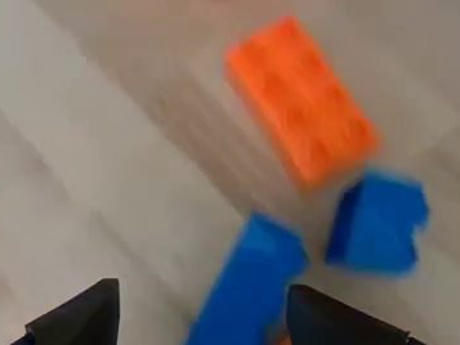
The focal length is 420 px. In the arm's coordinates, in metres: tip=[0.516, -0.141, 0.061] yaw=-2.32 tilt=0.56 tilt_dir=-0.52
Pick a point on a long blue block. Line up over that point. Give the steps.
Long blue block: at (236, 308)
Where the gripper would land: (216, 304)
Error right in the image ≈ 0.006 m
Error up in the image ≈ -0.001 m
Image right, in the arm's axes = (cos(yaw), sin(yaw)) = (cos(-2.32), sin(-2.32)) = (-0.681, -0.732)
Image up, in the arm's axes = (-sin(yaw), cos(yaw)) = (0.732, -0.681)
Move = error right × image right + error up × image up = 0.006 × (-0.681, -0.732) + (-0.001) × (0.732, -0.681) = (-0.005, -0.004) m
Target = tip + move = (0.516, -0.141) + (-0.005, -0.004) = (0.511, -0.145) m
Length of the move = √((-0.005)² + (-0.004)²) = 0.006 m
Lined up before the move (within 0.02 m)? 0.006 < 0.02, so yes
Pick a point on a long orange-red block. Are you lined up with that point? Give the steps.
Long orange-red block: at (300, 99)
Where the gripper would land: (216, 304)
Error right in the image ≈ 0.033 m
Error up in the image ≈ 0.076 m
Image right, in the arm's axes = (cos(yaw), sin(yaw)) = (cos(-2.32), sin(-2.32)) = (-0.681, -0.732)
Image up, in the arm's axes = (-sin(yaw), cos(yaw)) = (0.732, -0.681)
Move = error right × image right + error up × image up = 0.033 × (-0.681, -0.732) + 0.076 × (0.732, -0.681) = (0.033, -0.076) m
Target = tip + move = (0.516, -0.141) + (0.033, -0.076) = (0.549, -0.217) m
Length of the move = √(0.033² + (-0.076)²) = 0.083 m
Lined up (within 0.02 m)? 0.083 ≥ 0.02, so no
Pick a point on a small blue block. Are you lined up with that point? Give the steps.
Small blue block: at (379, 225)
Where the gripper would land: (216, 304)
Error right in the image ≈ 0.053 m
Error up in the image ≈ 0.025 m
Image right, in the arm's axes = (cos(yaw), sin(yaw)) = (cos(-2.32), sin(-2.32)) = (-0.681, -0.732)
Image up, in the arm's axes = (-sin(yaw), cos(yaw)) = (0.732, -0.681)
Move = error right × image right + error up × image up = 0.053 × (-0.681, -0.732) + 0.025 × (0.732, -0.681) = (-0.018, -0.056) m
Target = tip + move = (0.516, -0.141) + (-0.018, -0.056) = (0.498, -0.197) m
Length of the move = √((-0.018)² + (-0.056)²) = 0.059 m
Lined up (within 0.02 m)? 0.059 ≥ 0.02, so no
